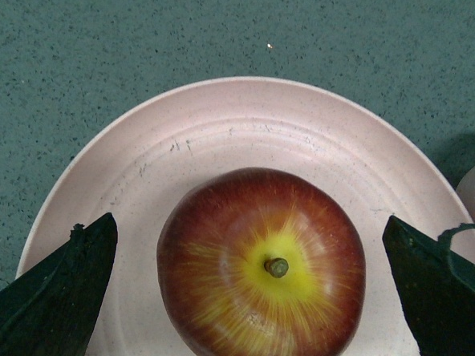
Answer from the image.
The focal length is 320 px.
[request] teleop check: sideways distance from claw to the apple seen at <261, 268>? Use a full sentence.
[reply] The lateral move that lines the hand up with the apple seen at <261, 268> is 0.003 meters right.
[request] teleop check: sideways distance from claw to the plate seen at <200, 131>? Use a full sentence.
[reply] The lateral move that lines the hand up with the plate seen at <200, 131> is 0.020 meters left.
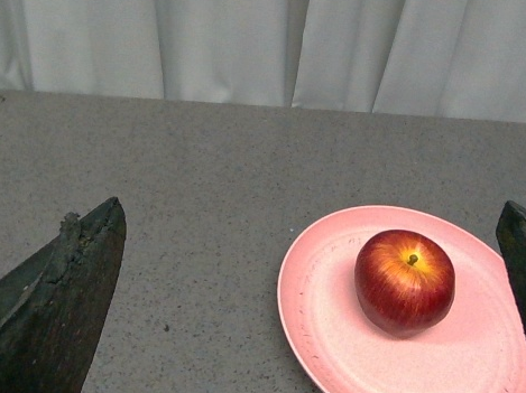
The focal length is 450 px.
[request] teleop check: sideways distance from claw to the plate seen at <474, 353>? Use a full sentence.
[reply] The lateral move that lines the hand up with the plate seen at <474, 353> is 0.161 meters right.
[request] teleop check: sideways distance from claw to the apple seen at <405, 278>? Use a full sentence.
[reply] The lateral move that lines the hand up with the apple seen at <405, 278> is 0.097 meters right.
